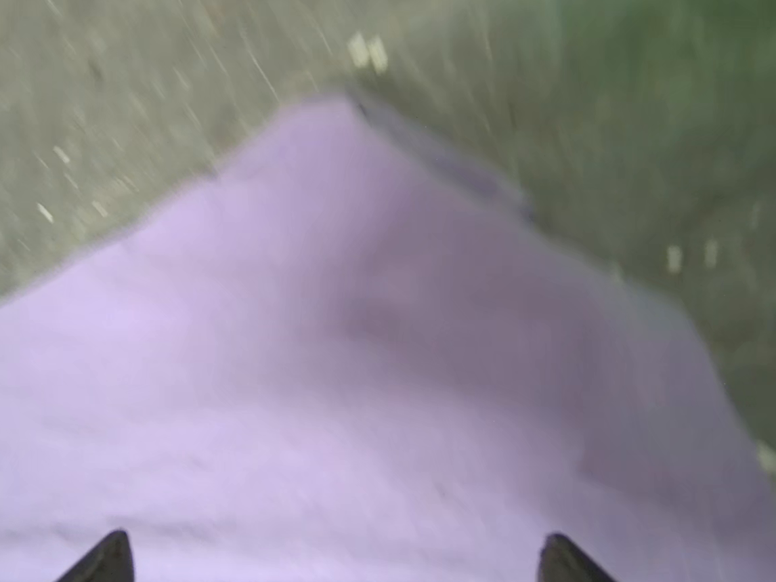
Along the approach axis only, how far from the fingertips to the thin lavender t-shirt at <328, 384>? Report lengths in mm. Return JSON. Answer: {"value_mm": 61}
